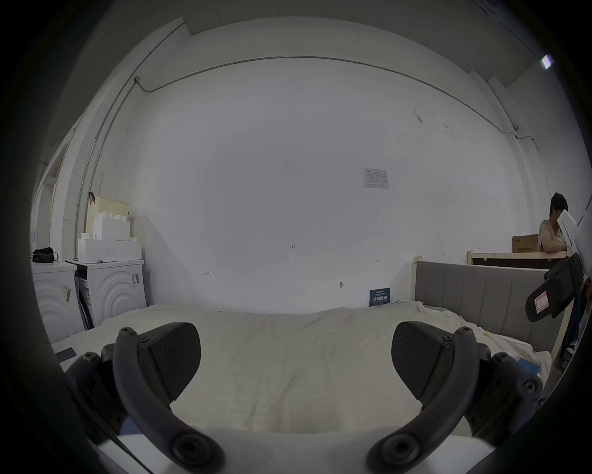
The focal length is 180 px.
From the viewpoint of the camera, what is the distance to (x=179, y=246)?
119.6 centimetres

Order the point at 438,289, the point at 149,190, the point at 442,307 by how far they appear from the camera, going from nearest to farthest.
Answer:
the point at 442,307 → the point at 438,289 → the point at 149,190

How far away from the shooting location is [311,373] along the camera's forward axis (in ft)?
1.59

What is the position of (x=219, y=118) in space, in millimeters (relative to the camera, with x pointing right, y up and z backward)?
(-705, 1094, -1261)

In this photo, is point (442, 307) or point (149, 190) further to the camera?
point (149, 190)

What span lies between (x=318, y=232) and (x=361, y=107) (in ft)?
4.26

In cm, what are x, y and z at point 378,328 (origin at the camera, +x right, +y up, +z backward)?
(42.7, -47.3, -76.5)

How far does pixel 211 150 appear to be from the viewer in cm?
124.4

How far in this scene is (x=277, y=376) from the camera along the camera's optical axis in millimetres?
470

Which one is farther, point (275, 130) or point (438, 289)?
point (275, 130)

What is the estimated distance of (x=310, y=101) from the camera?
4.194ft

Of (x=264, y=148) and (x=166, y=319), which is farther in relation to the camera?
(x=264, y=148)

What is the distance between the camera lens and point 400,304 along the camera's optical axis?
104.9cm

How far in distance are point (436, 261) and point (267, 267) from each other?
1.44m

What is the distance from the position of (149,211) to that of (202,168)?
2.176 feet

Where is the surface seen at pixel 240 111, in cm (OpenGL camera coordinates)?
(-50.4, 114.2, -126.5)

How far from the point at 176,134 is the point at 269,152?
3.343 ft

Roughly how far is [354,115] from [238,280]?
1.70 metres

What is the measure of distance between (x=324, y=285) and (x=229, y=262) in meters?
0.70

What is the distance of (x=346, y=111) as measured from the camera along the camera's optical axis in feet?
4.20

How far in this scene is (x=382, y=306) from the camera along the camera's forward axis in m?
1.08

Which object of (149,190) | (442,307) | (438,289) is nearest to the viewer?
(442,307)

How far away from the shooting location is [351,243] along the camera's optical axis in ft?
3.99
